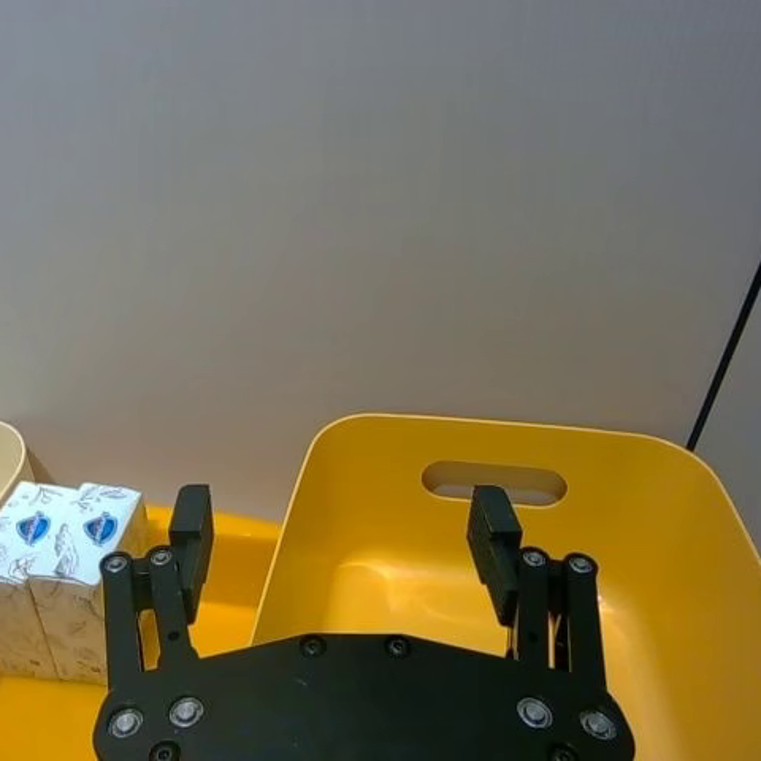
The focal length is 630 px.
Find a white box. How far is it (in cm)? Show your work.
Position in the image: (105, 519)
Edge pixels: (55, 666), (110, 487)
Apparent span = sqrt((110 - 55)^2 + (666 - 487)^2) = 187 px
Physical span ≈ 10.3 cm
Depth = focal length * physical span / apparent span = 630 * 10.3 / 187 = 34.7 cm
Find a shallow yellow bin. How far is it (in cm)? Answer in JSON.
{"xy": [707, 673], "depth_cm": 28.3}
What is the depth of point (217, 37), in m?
0.25
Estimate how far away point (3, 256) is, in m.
0.34
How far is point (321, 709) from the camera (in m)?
0.11
